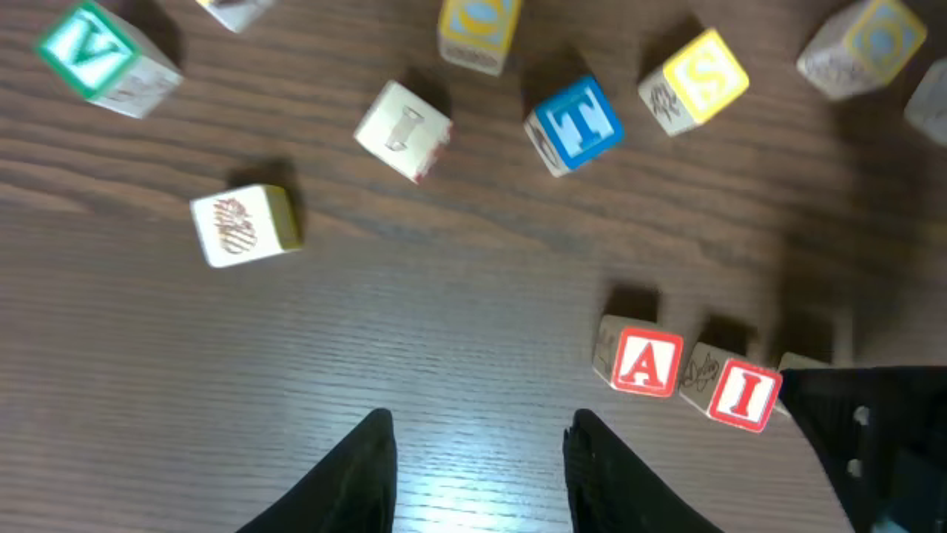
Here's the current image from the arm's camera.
**Question:** Viewing this image upside down (turned, not mirrored), which side of the cube at 403,132 is the block at 699,82 on, left or right?
(A) left (B) right
**Answer:** (A)

**Question:** Which side edge of the image, right or left, would the block at 699,82 reach if pushed sideways along the longest route out?
(A) left (B) right
**Answer:** (A)

